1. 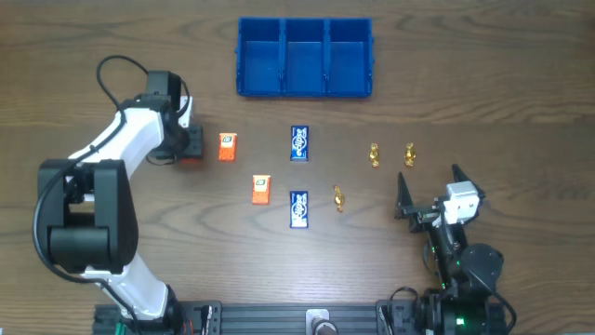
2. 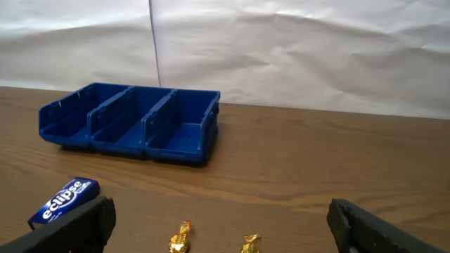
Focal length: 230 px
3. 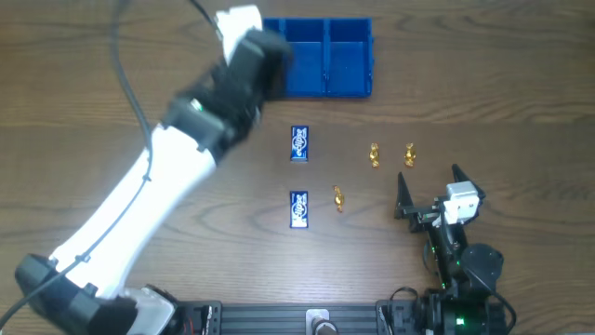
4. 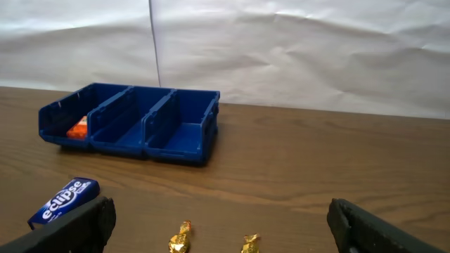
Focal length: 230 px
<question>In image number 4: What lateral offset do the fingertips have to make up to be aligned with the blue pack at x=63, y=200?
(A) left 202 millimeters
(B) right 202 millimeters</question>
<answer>(A)</answer>
